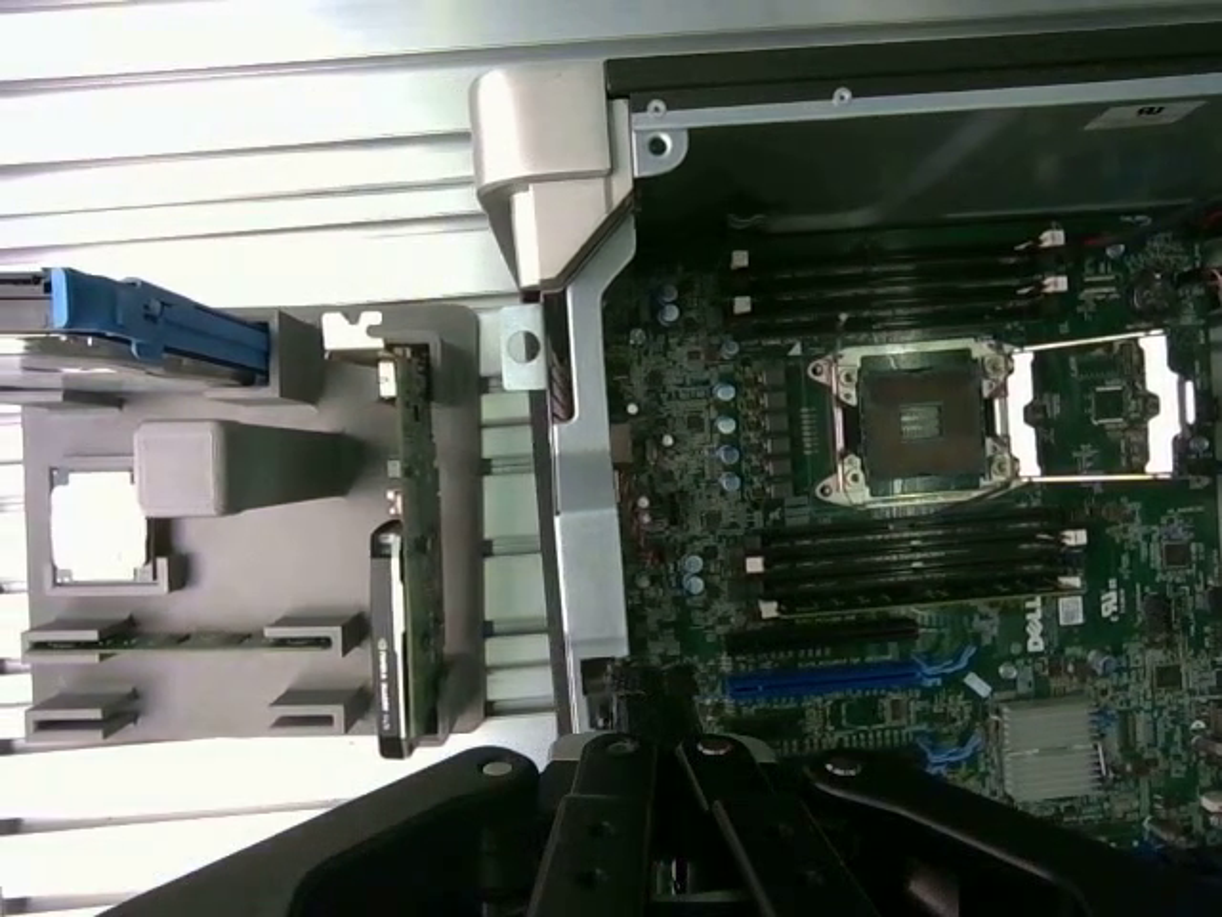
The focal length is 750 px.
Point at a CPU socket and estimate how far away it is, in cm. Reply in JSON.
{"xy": [919, 409], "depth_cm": 34.9}
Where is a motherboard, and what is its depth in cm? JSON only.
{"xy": [913, 457], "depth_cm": 34.9}
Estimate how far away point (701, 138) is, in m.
0.206
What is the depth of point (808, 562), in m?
0.349
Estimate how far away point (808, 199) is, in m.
0.310
